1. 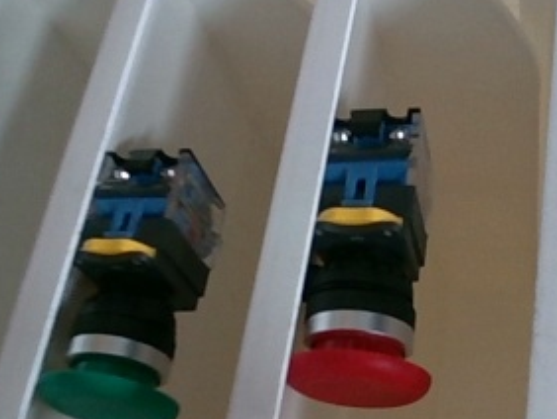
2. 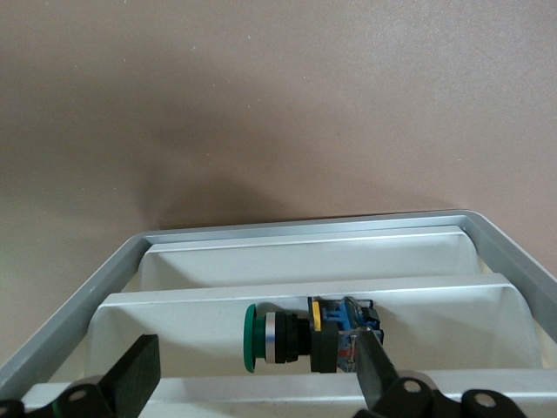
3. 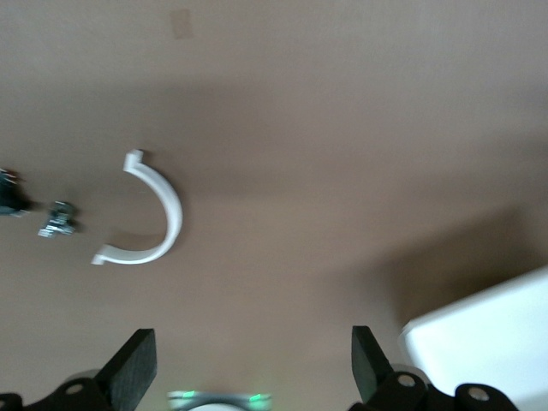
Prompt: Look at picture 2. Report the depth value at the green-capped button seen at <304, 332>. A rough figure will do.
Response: Approximately 19 centimetres

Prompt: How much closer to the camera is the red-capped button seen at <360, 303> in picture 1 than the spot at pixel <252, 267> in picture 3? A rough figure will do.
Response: 32 centimetres

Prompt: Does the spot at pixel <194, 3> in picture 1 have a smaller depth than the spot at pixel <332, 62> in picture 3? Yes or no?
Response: Yes

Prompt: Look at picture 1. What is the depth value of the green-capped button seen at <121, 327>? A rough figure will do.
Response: Approximately 20 centimetres

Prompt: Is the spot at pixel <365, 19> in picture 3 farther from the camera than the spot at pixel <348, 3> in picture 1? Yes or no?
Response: Yes

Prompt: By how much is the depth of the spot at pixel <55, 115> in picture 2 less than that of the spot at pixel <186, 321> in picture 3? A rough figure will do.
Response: 31 centimetres

